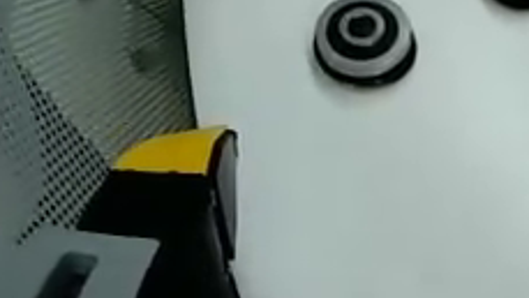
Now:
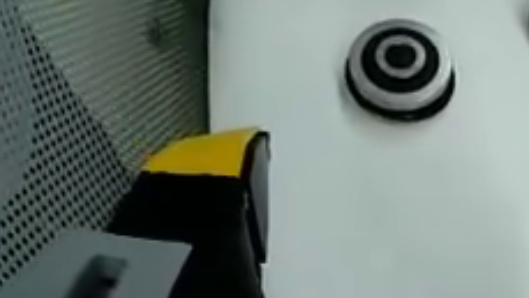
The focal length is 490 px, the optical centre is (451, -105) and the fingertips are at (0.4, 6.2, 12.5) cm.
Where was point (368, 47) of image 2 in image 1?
[332, 21]
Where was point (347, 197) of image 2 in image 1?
[325, 163]
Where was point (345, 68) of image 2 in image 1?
[312, 42]
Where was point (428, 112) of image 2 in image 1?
[393, 75]
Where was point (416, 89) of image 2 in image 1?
[379, 55]
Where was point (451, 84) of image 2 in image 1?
[413, 47]
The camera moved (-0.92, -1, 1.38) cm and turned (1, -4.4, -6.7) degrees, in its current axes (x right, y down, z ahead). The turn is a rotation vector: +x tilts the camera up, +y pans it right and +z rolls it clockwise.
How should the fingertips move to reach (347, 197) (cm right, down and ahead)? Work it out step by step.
In image 1: (325, 163)
Lens distortion: too large to triangulate
Estimated depth ≈ 15.6 cm
Right of the camera ≈ -3.9 cm
Down from the camera ≈ 11.3 cm
Offset = (right, down, depth) - fingertips = (-3.9, 11.3, 15.6) - (0.4, 6.2, 12.5) = (-4.3, 5.1, 3.1) cm
Between the fingers? no
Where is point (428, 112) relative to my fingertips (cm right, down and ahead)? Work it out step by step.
In image 1: (393, 75)
Lens distortion: too large to triangulate
Estimated depth ≈ 18.1 cm
Right of the camera ≈ -0.9 cm
Down from the camera ≈ 8.6 cm
Offset = (right, down, depth) - fingertips = (-0.9, 8.6, 18.1) - (0.4, 6.2, 12.5) = (-1.3, 2.4, 5.6) cm
Between the fingers? no
